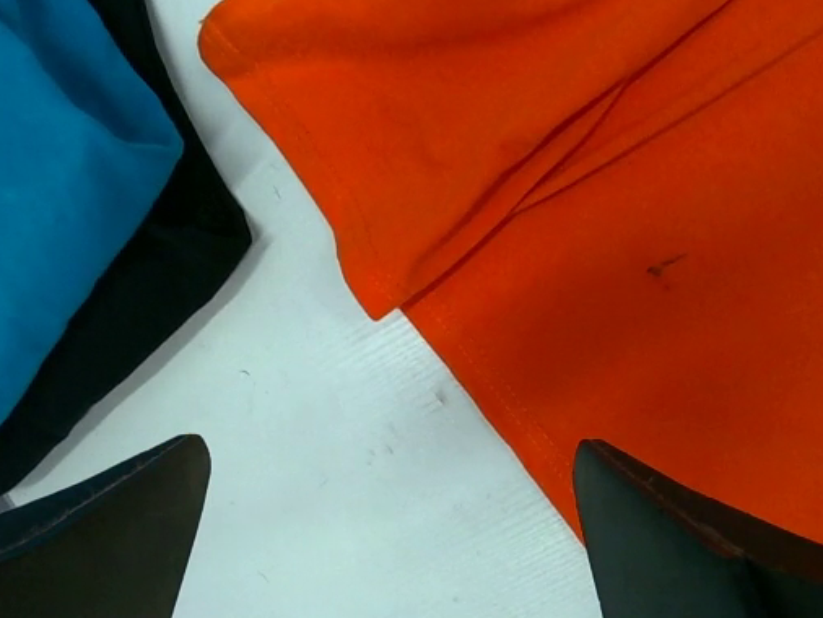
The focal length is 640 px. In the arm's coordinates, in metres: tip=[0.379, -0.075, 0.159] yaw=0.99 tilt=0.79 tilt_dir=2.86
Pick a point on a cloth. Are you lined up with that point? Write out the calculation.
Cloth: pixel (644, 200)
Where the gripper would land if it went straight down: (492, 374)
Error right in the picture: about 0.060 m
Error up in the picture: about 0.071 m
Picture right, in the arm's axes = (cos(yaw), sin(yaw)) = (cos(0.99), sin(0.99)) = (0.549, 0.836)
Picture up, in the arm's axes = (-sin(yaw), cos(yaw)) = (-0.836, 0.549)
Move = error right * picture right + error up * picture up = 0.060 * (0.549, 0.836) + 0.071 * (-0.836, 0.549) = (-0.026, 0.089) m
Goal = tip + move = (0.379, -0.075) + (-0.026, 0.089) = (0.353, 0.014) m
Length of the move = sqrt((-0.026)^2 + 0.089^2) = 0.093 m
Lined up (within 0.02 m)? 0.093 >= 0.02, so no
